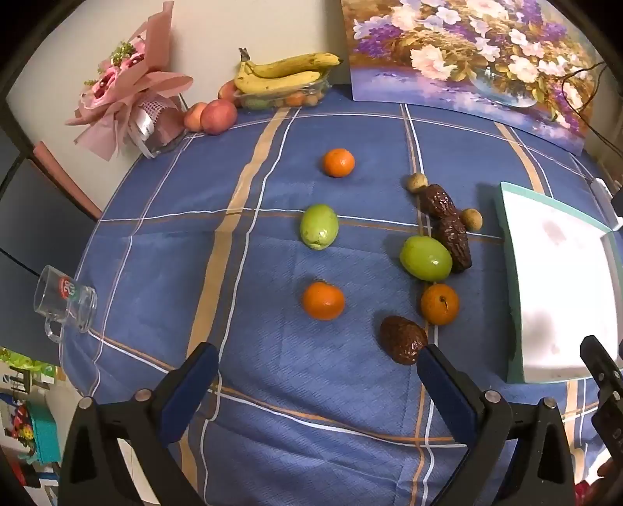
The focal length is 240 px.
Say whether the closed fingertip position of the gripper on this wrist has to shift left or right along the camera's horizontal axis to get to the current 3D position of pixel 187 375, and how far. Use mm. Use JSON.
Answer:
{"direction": "left", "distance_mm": 48}

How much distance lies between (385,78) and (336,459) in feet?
1.774

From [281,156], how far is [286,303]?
218mm

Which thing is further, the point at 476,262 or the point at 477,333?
the point at 476,262

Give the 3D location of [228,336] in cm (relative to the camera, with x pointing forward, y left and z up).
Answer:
(22.2, 8.6, -6.3)

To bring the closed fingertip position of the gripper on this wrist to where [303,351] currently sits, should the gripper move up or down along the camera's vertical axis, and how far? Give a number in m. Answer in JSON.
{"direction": "down", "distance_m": 0.035}

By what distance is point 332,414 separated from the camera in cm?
17.8

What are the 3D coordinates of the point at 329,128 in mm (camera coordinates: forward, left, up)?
(327, -23, 229)

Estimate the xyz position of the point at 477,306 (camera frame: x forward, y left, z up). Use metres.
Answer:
(0.192, -0.159, -0.032)

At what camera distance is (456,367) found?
175 millimetres

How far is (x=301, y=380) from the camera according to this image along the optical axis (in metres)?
0.195

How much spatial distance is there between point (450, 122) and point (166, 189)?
513mm

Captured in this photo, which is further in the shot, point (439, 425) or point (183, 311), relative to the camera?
point (183, 311)

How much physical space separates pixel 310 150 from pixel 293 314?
0.234m

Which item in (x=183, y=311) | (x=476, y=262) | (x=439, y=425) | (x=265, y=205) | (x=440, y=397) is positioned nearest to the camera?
(x=440, y=397)

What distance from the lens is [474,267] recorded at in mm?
208

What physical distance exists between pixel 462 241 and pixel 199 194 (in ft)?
1.145

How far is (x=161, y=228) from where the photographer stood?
0.302m

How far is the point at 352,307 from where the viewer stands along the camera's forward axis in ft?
0.705

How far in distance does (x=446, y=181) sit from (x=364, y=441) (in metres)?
0.300

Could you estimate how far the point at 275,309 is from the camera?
0.741 ft

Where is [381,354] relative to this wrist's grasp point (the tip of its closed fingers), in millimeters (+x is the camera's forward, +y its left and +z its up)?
(63, -57, -35)

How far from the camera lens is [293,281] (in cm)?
23.4

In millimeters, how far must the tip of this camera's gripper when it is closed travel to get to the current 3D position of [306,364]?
83

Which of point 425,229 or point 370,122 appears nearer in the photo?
point 425,229

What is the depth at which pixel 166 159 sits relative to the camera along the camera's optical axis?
397mm

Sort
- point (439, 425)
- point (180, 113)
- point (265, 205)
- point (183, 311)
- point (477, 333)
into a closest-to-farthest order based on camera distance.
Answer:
point (439, 425), point (477, 333), point (183, 311), point (265, 205), point (180, 113)
